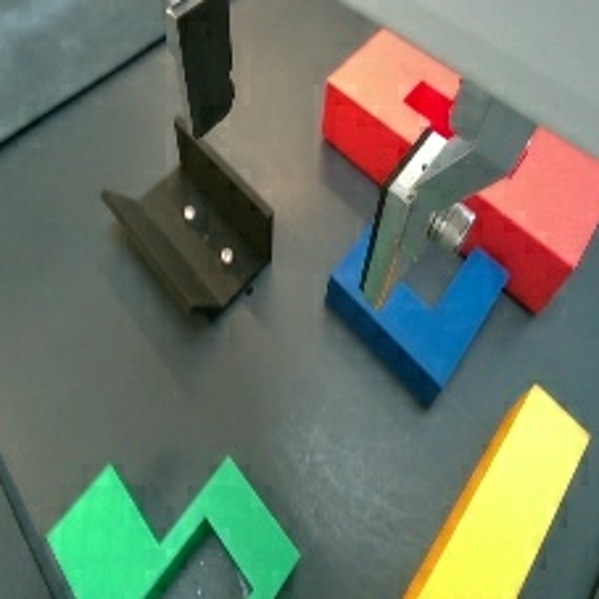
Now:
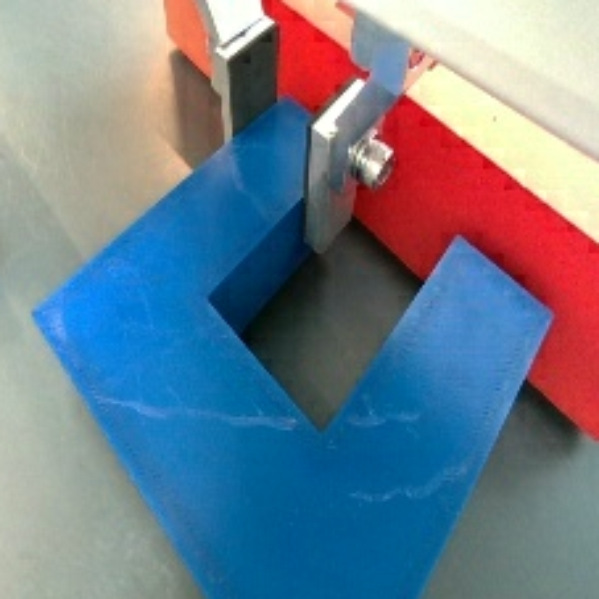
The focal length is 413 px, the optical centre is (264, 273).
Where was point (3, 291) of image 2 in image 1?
[279, 265]
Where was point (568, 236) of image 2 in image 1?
[520, 231]
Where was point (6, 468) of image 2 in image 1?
[303, 331]
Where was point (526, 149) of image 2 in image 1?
[505, 198]
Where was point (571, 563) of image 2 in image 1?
[526, 357]
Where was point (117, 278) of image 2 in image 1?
[353, 254]
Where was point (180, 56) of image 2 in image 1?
[328, 144]
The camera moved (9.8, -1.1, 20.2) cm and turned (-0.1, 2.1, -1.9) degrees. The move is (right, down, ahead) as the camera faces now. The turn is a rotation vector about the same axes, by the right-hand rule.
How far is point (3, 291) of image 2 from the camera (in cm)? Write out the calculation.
Match in image 1: (279, 265)
Lens distortion: small
Corrected for the turn = (279, 265) rotated by (0.1, -2.1, 1.9) degrees = (264, 265)
Disparity in x = 264 - 3 = 261 px
Pixels from centre = 264 - 264 = 0 px
Depth = (focal length · move right - pixels from centre · move ahead) / disparity = (413 · 9.8 - 0 · 20.2) / 261 = (4047.4 - 0) / 261 = 4047.4 / 261 = 15.5 cm
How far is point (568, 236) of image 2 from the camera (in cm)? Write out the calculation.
Match in image 1: (520, 231)
Lens distortion: small, but non-square pixels can throw off triangulation
Depth by eye ≈ 11.1 cm
